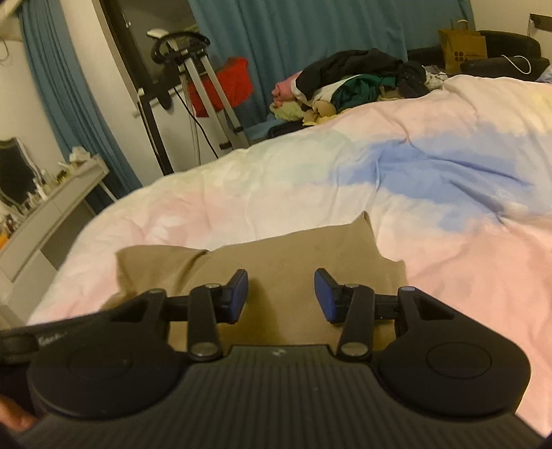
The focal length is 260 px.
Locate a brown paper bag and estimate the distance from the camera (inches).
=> column 462, row 45, 36.8 in
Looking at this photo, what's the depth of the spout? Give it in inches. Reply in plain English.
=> I can't spot any spout.
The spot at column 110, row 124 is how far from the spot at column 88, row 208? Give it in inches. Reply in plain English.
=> They're about 25.5 in apart.
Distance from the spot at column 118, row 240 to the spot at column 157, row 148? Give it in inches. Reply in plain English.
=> Roughly 29.0 in in a straight line.
